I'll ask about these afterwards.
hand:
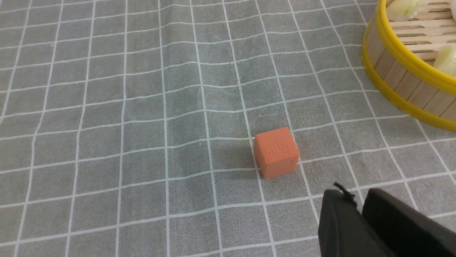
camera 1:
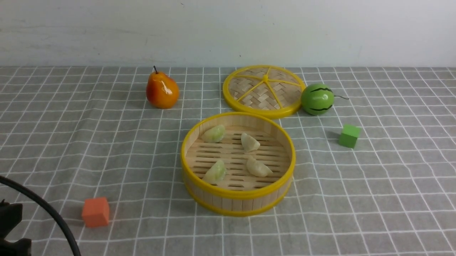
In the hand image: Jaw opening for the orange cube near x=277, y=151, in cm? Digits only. 4.4
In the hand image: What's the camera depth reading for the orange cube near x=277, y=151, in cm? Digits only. 31.4
